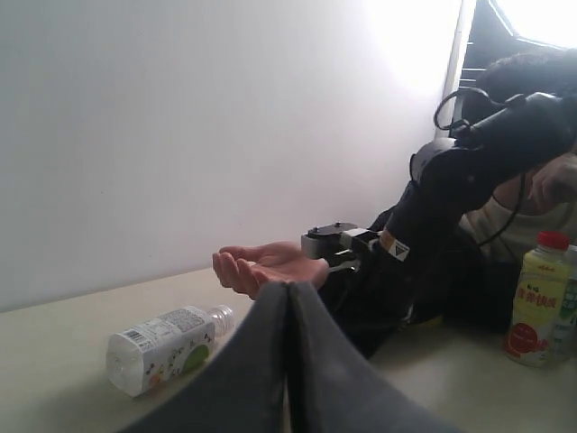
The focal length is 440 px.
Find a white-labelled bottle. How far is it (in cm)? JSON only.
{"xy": [166, 347], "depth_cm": 50.0}
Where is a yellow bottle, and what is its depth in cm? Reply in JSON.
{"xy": [539, 298], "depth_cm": 62.2}
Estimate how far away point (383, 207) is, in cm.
131.5
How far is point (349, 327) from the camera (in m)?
0.438
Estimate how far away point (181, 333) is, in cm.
52.5
